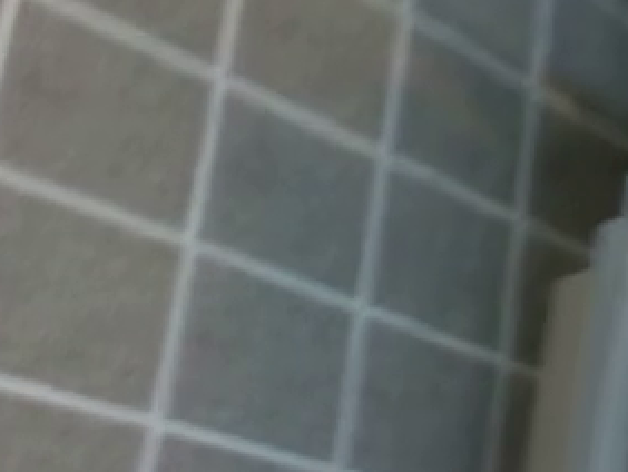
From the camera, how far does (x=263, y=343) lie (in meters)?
0.313

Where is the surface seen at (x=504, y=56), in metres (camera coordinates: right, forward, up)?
(0.055, 0.388, 0.052)

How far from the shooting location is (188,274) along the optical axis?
0.304m

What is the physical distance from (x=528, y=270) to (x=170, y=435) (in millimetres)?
125

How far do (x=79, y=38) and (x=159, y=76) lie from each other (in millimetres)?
20

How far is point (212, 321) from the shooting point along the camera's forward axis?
12.02 inches

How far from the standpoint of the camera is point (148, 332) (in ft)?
0.967

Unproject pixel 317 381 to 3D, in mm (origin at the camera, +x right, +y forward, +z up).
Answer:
(1, 320, -35)

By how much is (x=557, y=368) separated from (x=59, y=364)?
0.464ft

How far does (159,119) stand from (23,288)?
0.175 feet

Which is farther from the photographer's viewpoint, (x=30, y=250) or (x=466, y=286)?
(x=466, y=286)

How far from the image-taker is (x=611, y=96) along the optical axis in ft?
1.360

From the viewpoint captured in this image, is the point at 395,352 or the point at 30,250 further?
the point at 395,352

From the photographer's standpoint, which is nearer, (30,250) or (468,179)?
(30,250)

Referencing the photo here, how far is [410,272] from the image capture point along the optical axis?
344mm

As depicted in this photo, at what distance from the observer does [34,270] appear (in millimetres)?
282

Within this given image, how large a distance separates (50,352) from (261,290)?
2.21 inches

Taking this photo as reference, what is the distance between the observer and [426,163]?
358 mm

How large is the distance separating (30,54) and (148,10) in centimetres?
3.3

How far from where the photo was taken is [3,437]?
10.60 inches

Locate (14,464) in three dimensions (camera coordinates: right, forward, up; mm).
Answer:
(-58, 270, -45)
